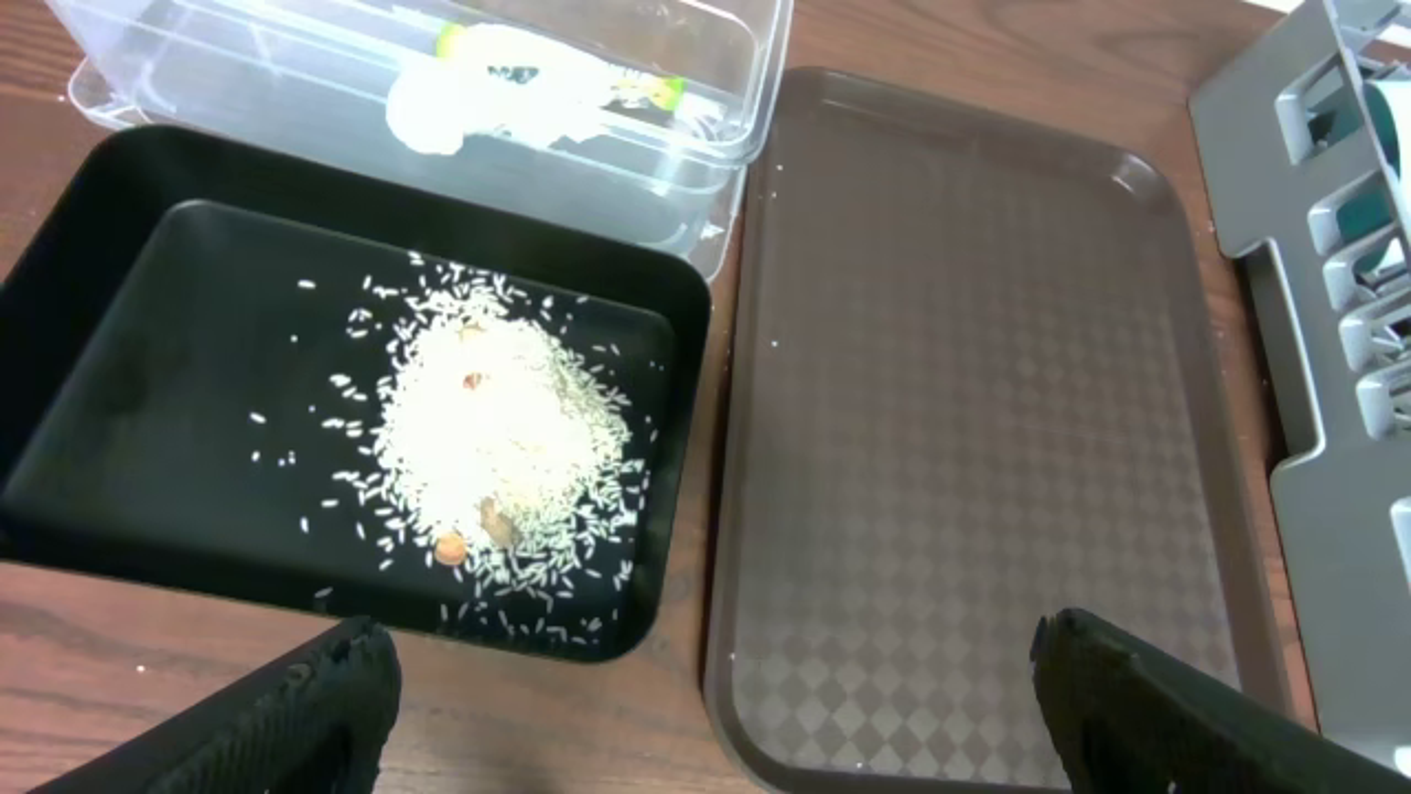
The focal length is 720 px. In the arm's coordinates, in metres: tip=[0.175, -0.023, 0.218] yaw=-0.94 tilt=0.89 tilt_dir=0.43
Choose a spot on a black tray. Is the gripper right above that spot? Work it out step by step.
Black tray: pixel (133, 287)
Where the gripper would land: (575, 688)
Offset right in the image ~ -0.210 m
Offset up in the image ~ 0.165 m
Image right, in the arm's axes = (cos(yaw), sin(yaw)) = (cos(-0.94), sin(-0.94)) = (0.590, -0.808)
Image up, in the arm's axes = (-sin(yaw), cos(yaw)) = (0.808, 0.590)
Move = offset right * image right + offset up * image up = -0.210 * (0.590, -0.808) + 0.165 * (0.808, 0.590) = (0.009, 0.267) m
Goal = tip + move = (0.175, -0.023) + (0.009, 0.267) = (0.184, 0.244) m
Length of the move = sqrt(0.009**2 + 0.267**2) = 0.267 m
Lined up (within 0.02 m)? 0.267 >= 0.02, so no
